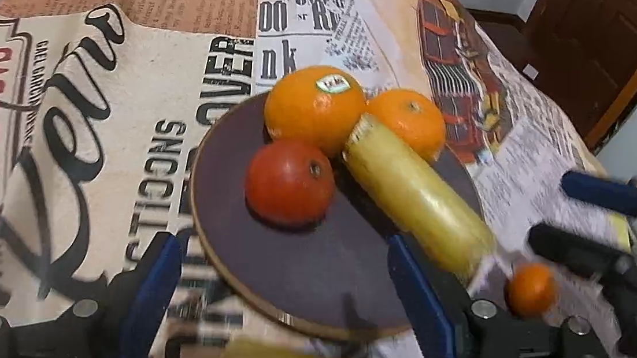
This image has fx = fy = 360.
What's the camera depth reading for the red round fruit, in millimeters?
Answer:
From the lens, the red round fruit is about 183 millimeters away.
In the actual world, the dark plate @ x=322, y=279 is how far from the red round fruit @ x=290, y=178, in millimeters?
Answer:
The estimated distance from the red round fruit @ x=290, y=178 to the dark plate @ x=322, y=279 is 61 millimeters.
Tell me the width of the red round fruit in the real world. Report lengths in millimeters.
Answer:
The true width of the red round fruit is 48 millimeters.
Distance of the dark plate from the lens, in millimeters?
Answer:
The estimated depth of the dark plate from the camera is 187 millimeters.
